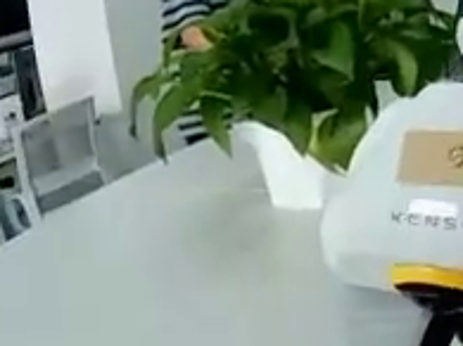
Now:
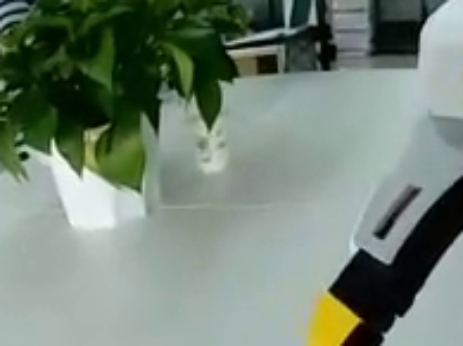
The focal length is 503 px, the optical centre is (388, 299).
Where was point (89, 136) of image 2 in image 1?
[314, 119]
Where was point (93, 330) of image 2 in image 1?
[322, 297]
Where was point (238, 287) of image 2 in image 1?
hidden
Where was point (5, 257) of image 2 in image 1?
[204, 226]
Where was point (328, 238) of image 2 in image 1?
out of view
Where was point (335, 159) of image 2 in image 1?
out of view
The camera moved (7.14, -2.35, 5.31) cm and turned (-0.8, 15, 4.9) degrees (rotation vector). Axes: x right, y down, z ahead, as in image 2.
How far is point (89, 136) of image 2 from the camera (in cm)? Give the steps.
In image 1: (314, 119)
Lens distortion: too large to triangulate
Depth by eye ≈ 42.1 cm
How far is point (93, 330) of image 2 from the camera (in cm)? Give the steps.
In image 1: (322, 297)
Lens distortion: too large to triangulate
Depth by eye ≈ 36.5 cm
